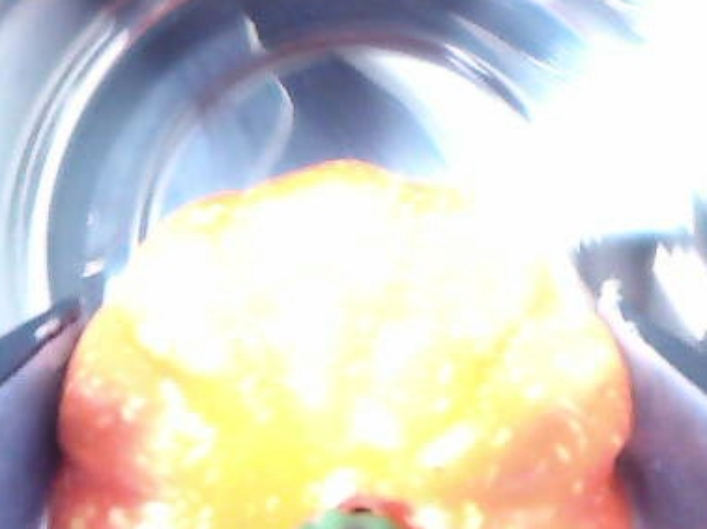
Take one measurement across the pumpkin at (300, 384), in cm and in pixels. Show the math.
Physical size ≈ 7.2 cm
Endpoints: (66, 384), (627, 384)
Size in pixels = 627 - 66 = 561 px
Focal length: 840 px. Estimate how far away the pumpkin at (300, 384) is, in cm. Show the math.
Distance = focal length × physical size / size in pixels = 840 × 7.2 / 561 = 10.8 cm
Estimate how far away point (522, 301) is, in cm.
10.8
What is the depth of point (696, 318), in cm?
21.8
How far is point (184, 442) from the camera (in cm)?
9.9
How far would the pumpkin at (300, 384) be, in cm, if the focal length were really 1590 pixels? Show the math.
Distance = focal length × physical size / size in pixels = 1590 × 7.2 / 561 = 20.4 cm
